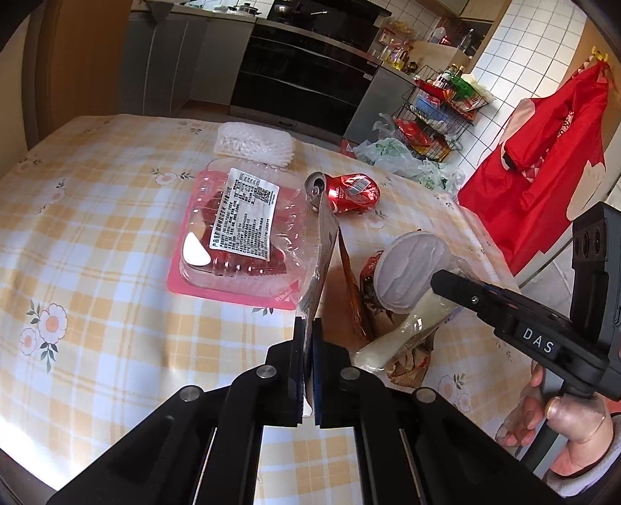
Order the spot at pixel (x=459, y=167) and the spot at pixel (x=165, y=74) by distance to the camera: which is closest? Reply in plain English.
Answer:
In this photo, of the spot at pixel (x=459, y=167) and the spot at pixel (x=165, y=74), the one closer to the camera is the spot at pixel (x=165, y=74).
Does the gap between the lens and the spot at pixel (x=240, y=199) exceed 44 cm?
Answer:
No.
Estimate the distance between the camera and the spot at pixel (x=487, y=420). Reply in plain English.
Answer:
In camera coordinates, the spot at pixel (x=487, y=420) has a depth of 21.2 cm.
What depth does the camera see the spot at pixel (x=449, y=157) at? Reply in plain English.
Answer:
From where the picture was taken, the spot at pixel (x=449, y=157) is about 124.7 cm away.
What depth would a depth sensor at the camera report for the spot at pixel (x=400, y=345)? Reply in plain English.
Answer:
The camera sees the spot at pixel (x=400, y=345) at a depth of 16.0 cm.
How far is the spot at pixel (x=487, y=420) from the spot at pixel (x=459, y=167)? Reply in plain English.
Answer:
The distance from the spot at pixel (x=487, y=420) to the spot at pixel (x=459, y=167) is 135.1 cm.
